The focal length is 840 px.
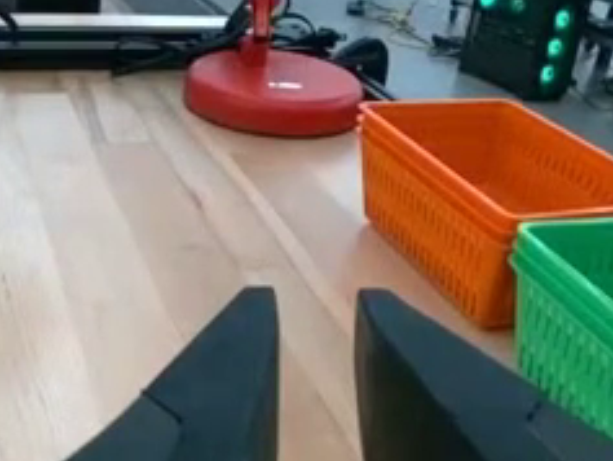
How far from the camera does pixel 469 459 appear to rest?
71mm

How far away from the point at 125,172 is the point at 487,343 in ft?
0.835

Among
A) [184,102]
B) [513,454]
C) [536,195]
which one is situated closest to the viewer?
[513,454]

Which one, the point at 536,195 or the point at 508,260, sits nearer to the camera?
the point at 508,260

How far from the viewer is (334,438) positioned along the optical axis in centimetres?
34.2

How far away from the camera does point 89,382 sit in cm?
34.7

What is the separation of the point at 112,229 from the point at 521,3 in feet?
9.229

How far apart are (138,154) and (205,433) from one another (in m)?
0.515

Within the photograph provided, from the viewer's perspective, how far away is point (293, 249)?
1.575 ft

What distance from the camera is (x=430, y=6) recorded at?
3.748m

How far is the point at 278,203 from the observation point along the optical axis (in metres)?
0.530

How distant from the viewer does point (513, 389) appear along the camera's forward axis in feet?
0.265

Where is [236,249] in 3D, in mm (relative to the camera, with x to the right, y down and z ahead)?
(-40, 11, 470)

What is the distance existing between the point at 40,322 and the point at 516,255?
0.216 metres

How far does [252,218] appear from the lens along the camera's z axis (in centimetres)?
50.5

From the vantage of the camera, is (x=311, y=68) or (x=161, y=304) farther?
(x=311, y=68)

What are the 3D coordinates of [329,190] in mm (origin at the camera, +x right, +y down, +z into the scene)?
(14, -27, 562)

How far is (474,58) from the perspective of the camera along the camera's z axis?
10.660 ft

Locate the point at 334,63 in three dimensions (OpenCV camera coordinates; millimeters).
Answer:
(24, -149, 749)

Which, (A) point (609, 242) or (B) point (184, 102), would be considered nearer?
(A) point (609, 242)

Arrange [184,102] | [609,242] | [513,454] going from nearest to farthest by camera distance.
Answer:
[513,454], [609,242], [184,102]

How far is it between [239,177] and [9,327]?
0.221 metres

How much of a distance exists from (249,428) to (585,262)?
346 mm
